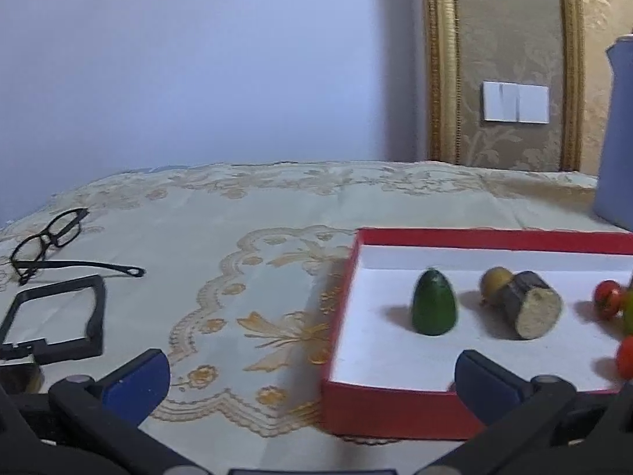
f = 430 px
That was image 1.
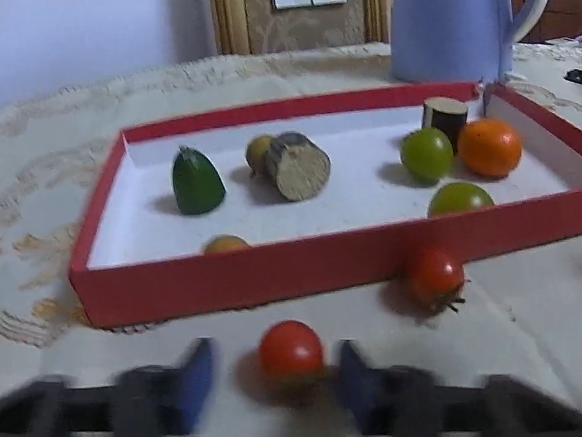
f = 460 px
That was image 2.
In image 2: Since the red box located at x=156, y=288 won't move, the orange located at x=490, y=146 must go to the left in the image to meet it.
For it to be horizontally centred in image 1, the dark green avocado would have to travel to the left.
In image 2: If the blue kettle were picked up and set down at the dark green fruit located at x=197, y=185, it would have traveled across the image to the left.
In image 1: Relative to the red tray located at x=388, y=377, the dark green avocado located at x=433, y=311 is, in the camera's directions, 32 mm to the right, 33 mm up and 26 mm forward.
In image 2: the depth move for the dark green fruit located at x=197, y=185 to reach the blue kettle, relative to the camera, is farther
